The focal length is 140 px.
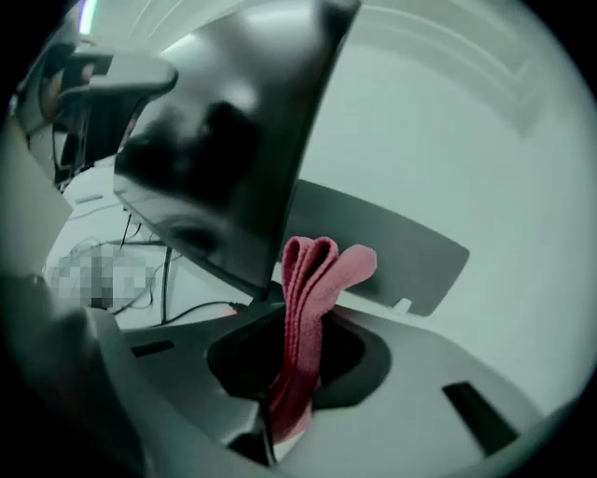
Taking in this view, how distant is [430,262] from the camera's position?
0.998ft

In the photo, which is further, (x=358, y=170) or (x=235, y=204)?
(x=358, y=170)

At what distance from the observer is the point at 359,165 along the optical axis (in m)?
0.361

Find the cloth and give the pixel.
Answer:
(312, 279)

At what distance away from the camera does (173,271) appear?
0.378m

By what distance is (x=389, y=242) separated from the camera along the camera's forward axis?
333 mm

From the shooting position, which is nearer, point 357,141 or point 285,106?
point 285,106

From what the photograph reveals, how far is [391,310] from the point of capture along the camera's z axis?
1.106 feet

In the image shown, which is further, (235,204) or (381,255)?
(381,255)

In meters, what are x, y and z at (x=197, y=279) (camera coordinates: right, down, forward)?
(-0.331, 0.139, 0.376)

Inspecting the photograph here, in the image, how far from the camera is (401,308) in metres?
0.323

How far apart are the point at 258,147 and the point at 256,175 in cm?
2.7

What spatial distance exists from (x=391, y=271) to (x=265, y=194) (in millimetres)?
377

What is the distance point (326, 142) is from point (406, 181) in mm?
254

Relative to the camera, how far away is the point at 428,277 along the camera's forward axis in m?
0.311

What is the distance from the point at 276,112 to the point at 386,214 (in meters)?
0.332

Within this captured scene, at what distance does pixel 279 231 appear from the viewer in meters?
0.136

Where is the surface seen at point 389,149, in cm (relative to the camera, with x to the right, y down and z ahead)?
(24.7, -24.3, 32.5)
